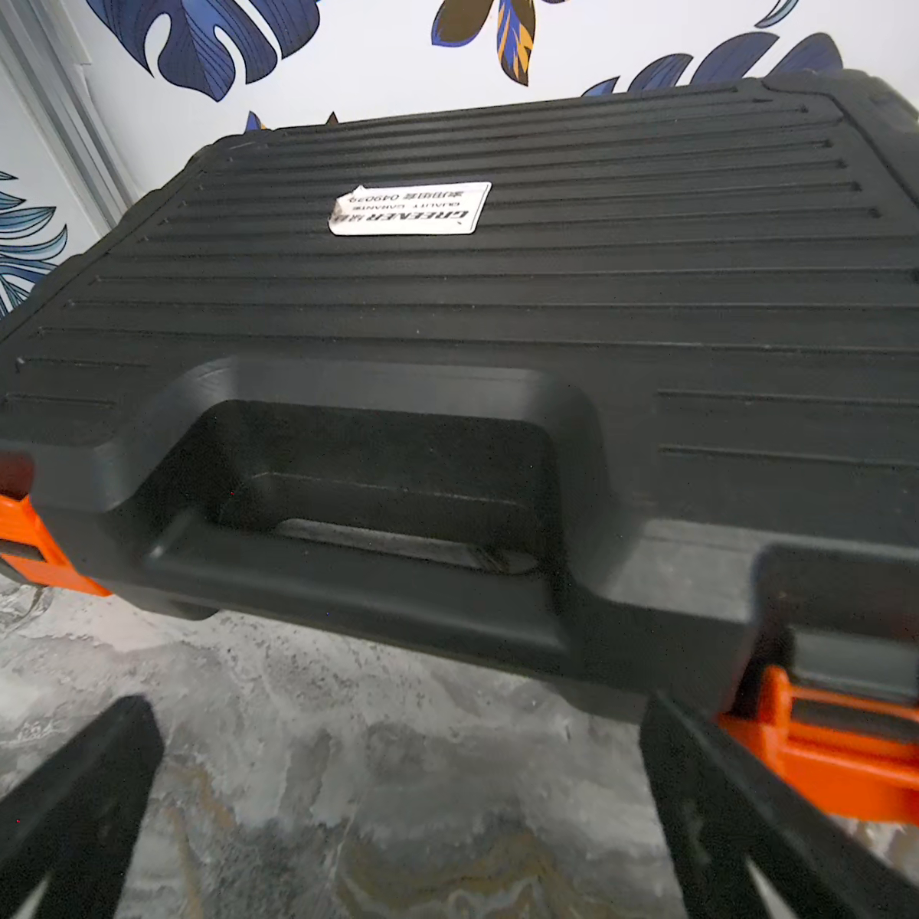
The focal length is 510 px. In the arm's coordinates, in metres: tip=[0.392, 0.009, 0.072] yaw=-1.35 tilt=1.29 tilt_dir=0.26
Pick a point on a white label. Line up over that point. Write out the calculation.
White label: pixel (408, 207)
Going straight down, the gripper lands at: (434, 815)
Error right in the image ≈ 0.007 m (measured in the arm's xy plane; from this camera angle, the point appears left of the landing spot)
Error up in the image ≈ 0.177 m
Image right, in the arm's axes = (cos(yaw), sin(yaw)) = (cos(-1.35), sin(-1.35)) = (0.219, -0.976)
Image up, in the arm's axes = (-sin(yaw), cos(yaw)) = (0.976, 0.219)
Move = error right × image right + error up × image up = 0.007 × (0.219, -0.976) + 0.177 × (0.976, 0.219) = (0.174, 0.032) m
Goal = tip + move = (0.392, 0.009) + (0.174, 0.032) = (0.566, 0.041) m
Length of the move = √(0.174² + 0.032²) = 0.177 m
Lined up to begin with (within 0.02 m)? 0.177 ≥ 0.02, so no
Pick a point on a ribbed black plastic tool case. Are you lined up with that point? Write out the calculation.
Ribbed black plastic tool case: pixel (473, 317)
Going straight down, the gripper lands at: (434, 815)
Error right in the image ≈ 0.025 m
Error up in the image ≈ 0.099 m
Image right, in the arm's axes = (cos(yaw), sin(yaw)) = (cos(-1.35), sin(-1.35)) = (0.219, -0.976)
Image up, in the arm's axes = (-sin(yaw), cos(yaw)) = (0.976, 0.219)
Move = error right × image right + error up × image up = 0.025 × (0.219, -0.976) + 0.099 × (0.976, 0.219) = (0.102, -0.003) m
Goal = tip + move = (0.392, 0.009) + (0.102, -0.003) = (0.494, 0.006) m
Length of the move = √(0.102² + (-0.003)²) = 0.102 m
Lined up (within 0.02 m)? 0.102 ≥ 0.02, so no
